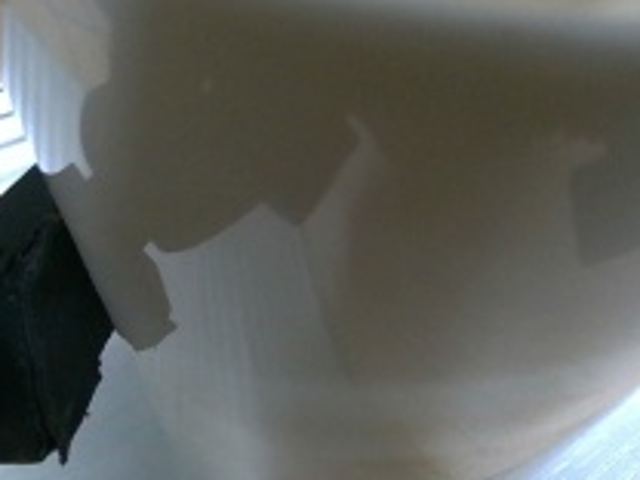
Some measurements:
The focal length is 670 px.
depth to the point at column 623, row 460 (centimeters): 11.7
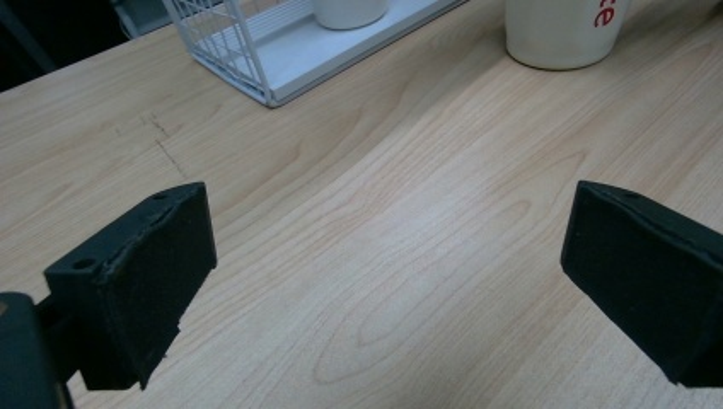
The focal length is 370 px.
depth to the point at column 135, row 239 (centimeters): 6.3
